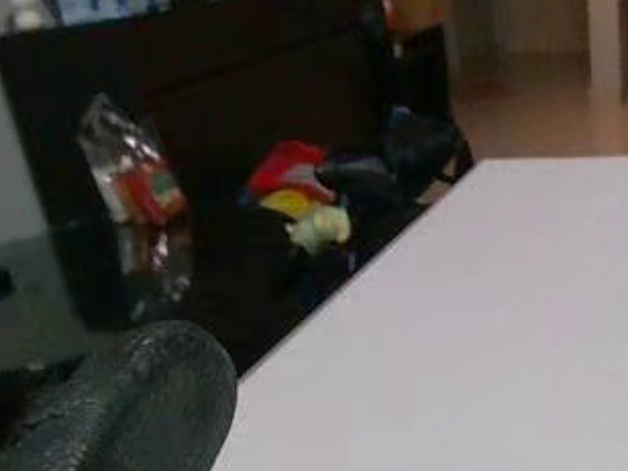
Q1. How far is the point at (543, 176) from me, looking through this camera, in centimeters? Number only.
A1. 75.1

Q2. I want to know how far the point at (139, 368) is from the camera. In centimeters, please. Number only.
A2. 8.3

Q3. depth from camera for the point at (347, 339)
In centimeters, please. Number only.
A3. 50.0

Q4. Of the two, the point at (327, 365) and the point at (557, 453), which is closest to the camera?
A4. point at (557, 453)

